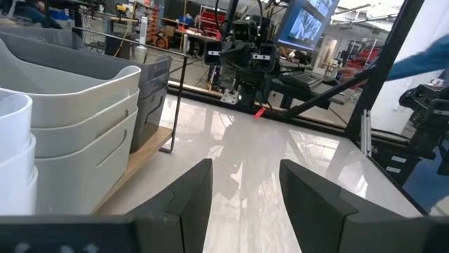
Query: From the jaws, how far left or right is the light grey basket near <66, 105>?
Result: Roughly 13.2 centimetres left for the light grey basket near <66, 105>.
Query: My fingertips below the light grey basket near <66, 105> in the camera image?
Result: Yes.
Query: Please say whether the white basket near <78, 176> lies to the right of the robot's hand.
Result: No
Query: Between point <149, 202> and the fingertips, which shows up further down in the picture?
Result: Point <149, 202> is further down in the picture.
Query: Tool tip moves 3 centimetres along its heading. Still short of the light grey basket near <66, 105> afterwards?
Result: Yes
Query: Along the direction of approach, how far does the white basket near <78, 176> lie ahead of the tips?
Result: It's 8.3 centimetres.
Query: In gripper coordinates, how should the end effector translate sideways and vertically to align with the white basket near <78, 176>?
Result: To line the gripper up with the white basket near <78, 176> in its own frame, it should move 14.6 centimetres left and 5.7 centimetres down.
